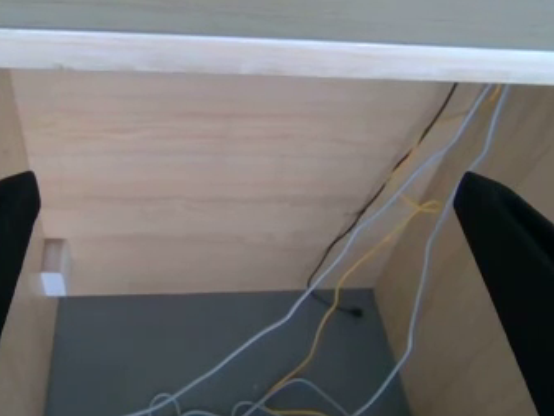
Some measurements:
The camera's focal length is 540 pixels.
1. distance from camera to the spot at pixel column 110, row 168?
96.1 cm
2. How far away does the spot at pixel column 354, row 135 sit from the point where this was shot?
100.9 cm
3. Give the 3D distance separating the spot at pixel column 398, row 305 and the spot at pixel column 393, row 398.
20.3 cm
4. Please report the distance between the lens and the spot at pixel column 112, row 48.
22.2 cm
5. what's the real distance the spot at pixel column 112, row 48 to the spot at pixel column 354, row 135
81.6 cm
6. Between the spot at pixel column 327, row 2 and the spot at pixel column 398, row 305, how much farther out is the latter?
100.1 cm
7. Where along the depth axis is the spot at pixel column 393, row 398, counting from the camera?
122.6 cm
